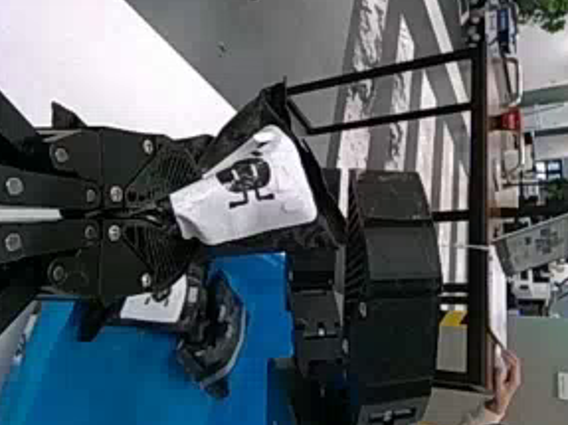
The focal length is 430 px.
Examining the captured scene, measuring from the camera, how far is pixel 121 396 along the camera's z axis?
1.395 feet

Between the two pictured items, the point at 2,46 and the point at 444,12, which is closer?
the point at 2,46

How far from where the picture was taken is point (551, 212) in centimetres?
155.1

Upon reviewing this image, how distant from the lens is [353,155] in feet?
9.119

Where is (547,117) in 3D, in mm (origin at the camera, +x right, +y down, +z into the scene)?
(5680, -2064, 8626)

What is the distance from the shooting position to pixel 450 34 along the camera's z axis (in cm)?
584.4

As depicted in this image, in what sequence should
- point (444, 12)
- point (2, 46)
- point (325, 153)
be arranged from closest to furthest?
point (2, 46) < point (325, 153) < point (444, 12)

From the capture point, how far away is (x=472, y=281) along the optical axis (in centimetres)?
115.9

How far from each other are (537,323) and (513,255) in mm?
1113

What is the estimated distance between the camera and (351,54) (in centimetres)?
282.2

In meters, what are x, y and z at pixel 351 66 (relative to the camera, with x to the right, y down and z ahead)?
(0.449, -0.973, 2.809)

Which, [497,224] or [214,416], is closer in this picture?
[214,416]

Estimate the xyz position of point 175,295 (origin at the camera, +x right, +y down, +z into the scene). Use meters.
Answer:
(-0.102, 0.079, 0.422)

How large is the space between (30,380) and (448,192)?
5281 millimetres

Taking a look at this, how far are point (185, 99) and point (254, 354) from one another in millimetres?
326

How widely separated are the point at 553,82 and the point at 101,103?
411.44 inches

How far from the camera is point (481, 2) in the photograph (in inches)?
296.62

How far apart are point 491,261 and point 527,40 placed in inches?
356.60

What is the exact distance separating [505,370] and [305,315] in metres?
1.059

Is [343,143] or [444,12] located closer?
[343,143]

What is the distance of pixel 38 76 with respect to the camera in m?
0.378

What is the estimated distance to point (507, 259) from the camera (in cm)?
127.5

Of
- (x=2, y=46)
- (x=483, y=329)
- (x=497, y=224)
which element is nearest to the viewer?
(x=2, y=46)
